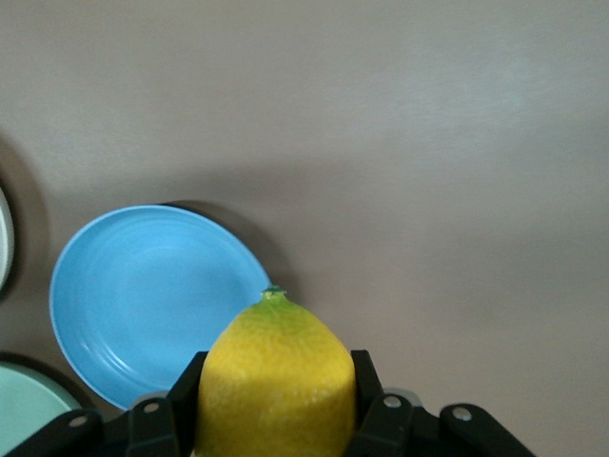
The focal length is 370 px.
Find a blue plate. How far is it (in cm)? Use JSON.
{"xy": [150, 281], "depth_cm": 32.0}
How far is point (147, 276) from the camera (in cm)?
31.9
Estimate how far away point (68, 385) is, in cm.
35.8
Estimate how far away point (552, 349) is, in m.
0.313
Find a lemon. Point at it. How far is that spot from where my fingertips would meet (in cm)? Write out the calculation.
Where the fingertips would meet: pixel (282, 364), depth: about 16.4 cm
Lemon: pixel (278, 383), depth: about 12.1 cm
Ahead = object depth - fingertip depth = 12.1 - 16.4 = -4.3 cm
Right of the fingertips: about 0.1 cm
Down from the fingertips: about -0.9 cm
Total distance = sqrt(ahead^2 + right^2 + down^2) = sqrt((-4.3)^2 + 0.1^2 + (-0.9)^2) = 4.4 cm
